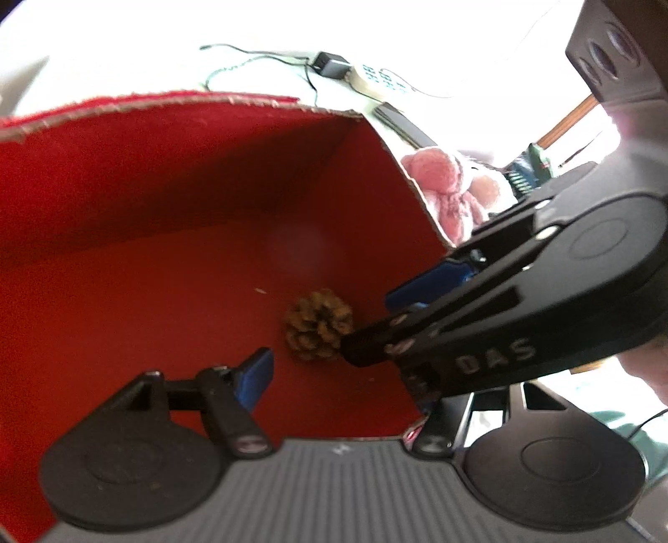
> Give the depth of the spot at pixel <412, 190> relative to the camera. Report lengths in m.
~0.174 m
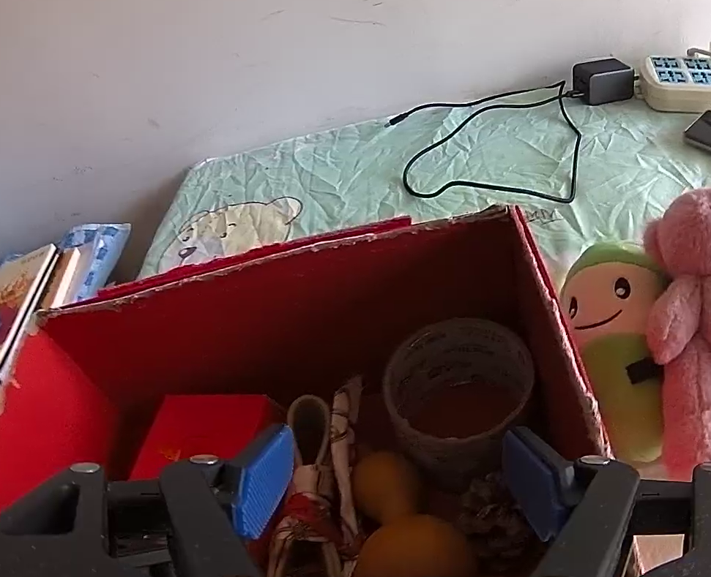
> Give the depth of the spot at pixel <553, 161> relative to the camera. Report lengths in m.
~0.488 m
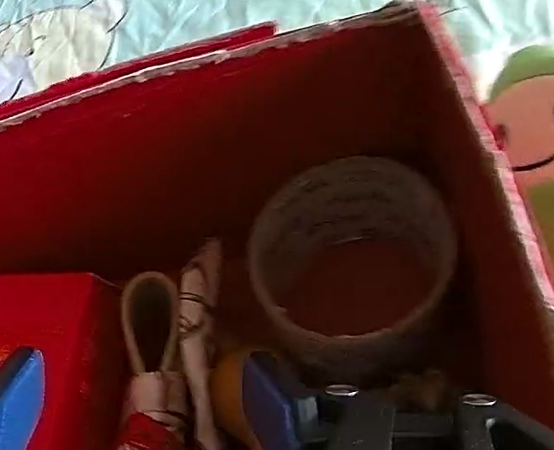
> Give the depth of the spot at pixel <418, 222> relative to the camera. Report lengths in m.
~0.259 m
